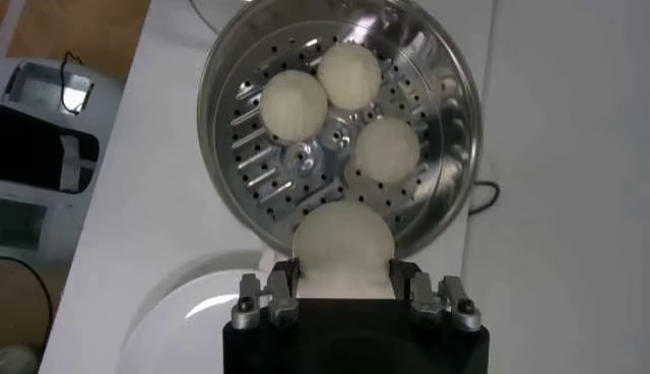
Question: Does the held baozi located at x=341, y=247 fall at a range of less than 0.43m from the camera? Return a boolean.
Answer: True

Question: Who's closer to the camera, the spot at x=53, y=21 or the spot at x=383, y=212? Reply in plain English.
Answer: The spot at x=383, y=212, I think.

Question: Find the distance between the spot at x=376, y=311 and the camera. Report lengths in metres. Reply in plain English.
Answer: Looks like 0.156m.

Question: Is the spot at x=345, y=151 or the spot at x=443, y=228 the nearer one? Reply in plain English.
Answer: the spot at x=443, y=228

Question: In the actual world, the spot at x=21, y=220 is how far from the held baozi located at x=341, y=247? Report lengths in metres. Reply in plain English.
Answer: Around 1.057m, point to point.

Question: From the camera's point of view, which is nearer: the spot at x=21, y=220 or the spot at x=451, y=198? Reply in plain English.
Answer: The spot at x=451, y=198 is closer to the camera.

